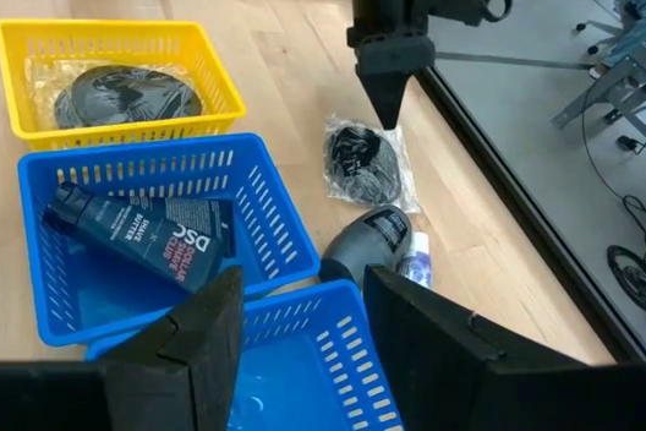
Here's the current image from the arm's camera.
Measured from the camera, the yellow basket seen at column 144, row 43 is 33.0 centimeters away.
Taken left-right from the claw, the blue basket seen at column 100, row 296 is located 11.2 centimeters left.
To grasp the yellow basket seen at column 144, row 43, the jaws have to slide left.
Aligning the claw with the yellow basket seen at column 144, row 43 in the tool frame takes 11.1 centimeters left and 7.3 centimeters up.
